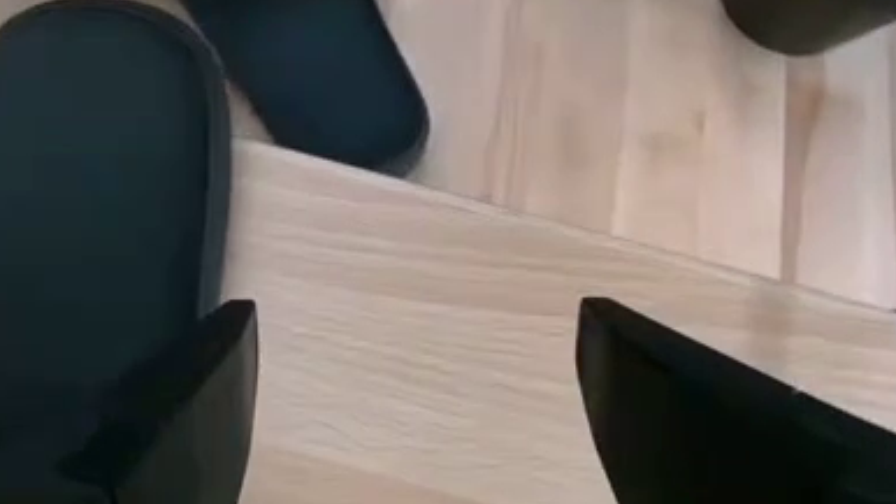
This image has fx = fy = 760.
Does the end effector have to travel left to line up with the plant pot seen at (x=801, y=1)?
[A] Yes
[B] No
[B] No

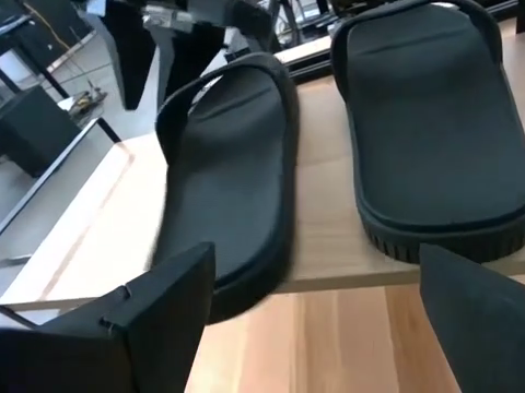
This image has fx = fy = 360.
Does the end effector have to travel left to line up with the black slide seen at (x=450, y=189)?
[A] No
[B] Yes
[A] No

